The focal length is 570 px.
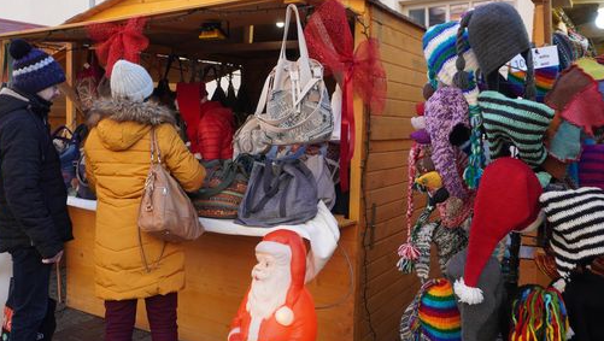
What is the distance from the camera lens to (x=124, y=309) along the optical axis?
3.02m

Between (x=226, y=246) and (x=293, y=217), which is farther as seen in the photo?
(x=226, y=246)

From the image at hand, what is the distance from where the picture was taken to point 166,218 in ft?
9.40

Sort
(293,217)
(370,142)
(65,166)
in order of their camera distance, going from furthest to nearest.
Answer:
(65,166) → (370,142) → (293,217)

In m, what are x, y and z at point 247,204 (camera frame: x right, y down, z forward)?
(-0.30, 0.18, 3.12)

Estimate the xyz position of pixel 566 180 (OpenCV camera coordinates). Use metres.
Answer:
(1.02, 0.04, 2.23)

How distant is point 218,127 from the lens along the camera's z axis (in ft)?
15.3

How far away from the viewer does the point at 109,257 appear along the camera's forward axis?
9.74ft

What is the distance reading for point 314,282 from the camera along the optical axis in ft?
11.5

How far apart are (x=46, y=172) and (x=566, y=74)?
105 inches

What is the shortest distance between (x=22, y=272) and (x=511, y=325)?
101 inches

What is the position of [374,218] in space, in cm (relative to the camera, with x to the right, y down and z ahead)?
(46, 31, 367)

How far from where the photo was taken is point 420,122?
102 inches

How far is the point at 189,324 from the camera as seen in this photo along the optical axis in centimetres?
416

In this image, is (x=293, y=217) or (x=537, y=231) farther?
(x=293, y=217)

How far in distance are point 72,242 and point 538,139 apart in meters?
3.99

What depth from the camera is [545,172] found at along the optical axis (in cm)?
220

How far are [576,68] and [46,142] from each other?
2682 mm

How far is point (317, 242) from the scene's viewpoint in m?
2.79

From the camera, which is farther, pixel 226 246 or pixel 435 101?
pixel 226 246

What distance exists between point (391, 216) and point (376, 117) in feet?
2.50

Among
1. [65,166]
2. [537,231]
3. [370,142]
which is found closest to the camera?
[537,231]

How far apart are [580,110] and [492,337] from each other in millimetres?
939
